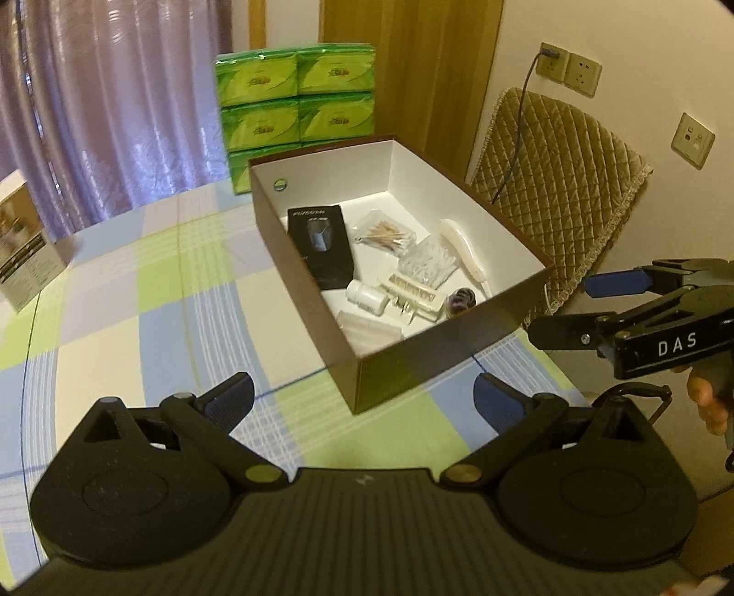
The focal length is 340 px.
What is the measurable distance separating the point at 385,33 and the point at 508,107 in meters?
0.363

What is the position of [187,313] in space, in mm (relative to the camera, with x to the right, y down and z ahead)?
(-230, 25, 401)

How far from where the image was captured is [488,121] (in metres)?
0.855

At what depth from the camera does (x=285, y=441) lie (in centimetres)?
31.0

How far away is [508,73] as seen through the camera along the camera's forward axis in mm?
723

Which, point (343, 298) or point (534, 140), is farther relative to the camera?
point (534, 140)

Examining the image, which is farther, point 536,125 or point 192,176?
point 192,176

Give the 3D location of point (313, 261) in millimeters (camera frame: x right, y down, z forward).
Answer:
(-63, -39, 410)

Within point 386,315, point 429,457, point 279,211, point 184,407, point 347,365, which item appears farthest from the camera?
point 279,211

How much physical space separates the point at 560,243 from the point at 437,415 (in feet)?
1.967

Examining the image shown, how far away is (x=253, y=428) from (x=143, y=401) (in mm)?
137

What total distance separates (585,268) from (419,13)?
68.1 centimetres

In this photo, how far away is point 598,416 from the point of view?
0.072 m

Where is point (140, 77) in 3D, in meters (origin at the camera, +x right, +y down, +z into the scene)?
(-0.850, -0.819, 0.893)

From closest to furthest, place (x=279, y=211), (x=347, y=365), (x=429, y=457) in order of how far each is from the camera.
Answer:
(x=347, y=365) → (x=429, y=457) → (x=279, y=211)

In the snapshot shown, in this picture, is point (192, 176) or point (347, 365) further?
point (192, 176)

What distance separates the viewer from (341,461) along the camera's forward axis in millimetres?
301

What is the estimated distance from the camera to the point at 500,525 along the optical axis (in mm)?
45

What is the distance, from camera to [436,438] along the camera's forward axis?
0.321 metres

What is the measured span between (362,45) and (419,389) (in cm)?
54.3

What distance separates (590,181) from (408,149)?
0.438 m

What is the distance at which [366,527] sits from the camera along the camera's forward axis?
4.7cm

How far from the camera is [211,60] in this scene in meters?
0.985
